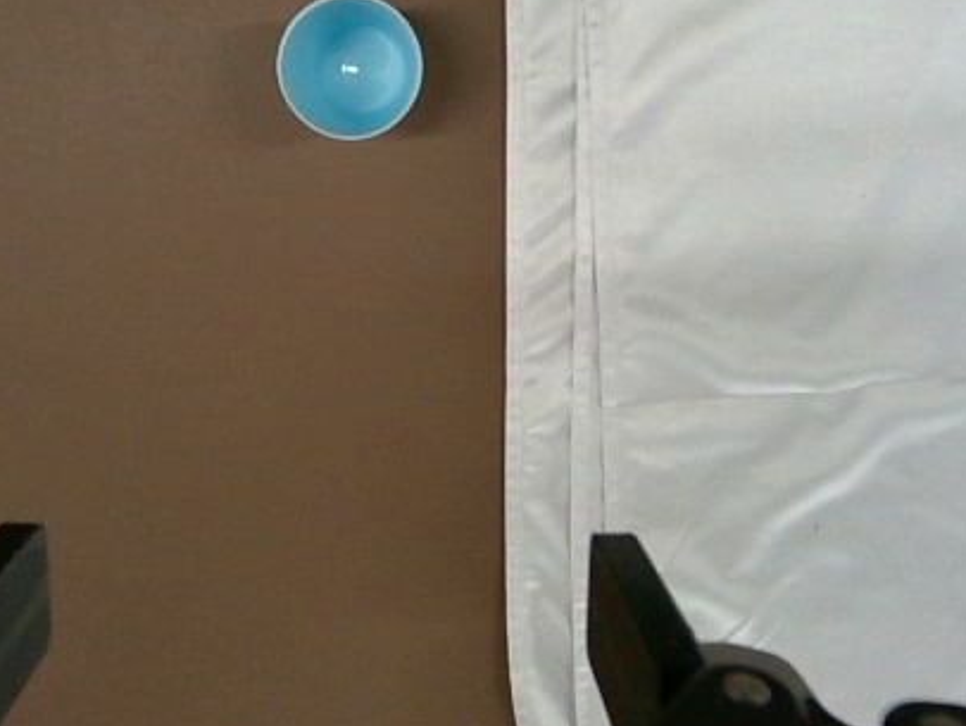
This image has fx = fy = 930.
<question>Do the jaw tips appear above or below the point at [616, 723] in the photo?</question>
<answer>In the photo, the jaw tips are above the point at [616, 723].</answer>
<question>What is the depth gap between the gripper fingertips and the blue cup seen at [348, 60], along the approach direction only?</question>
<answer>Estimated 41 cm.</answer>
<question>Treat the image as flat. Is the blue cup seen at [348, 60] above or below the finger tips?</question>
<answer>In the image, the blue cup seen at [348, 60] is above the finger tips.</answer>
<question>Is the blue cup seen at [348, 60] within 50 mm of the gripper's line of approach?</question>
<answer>No.</answer>
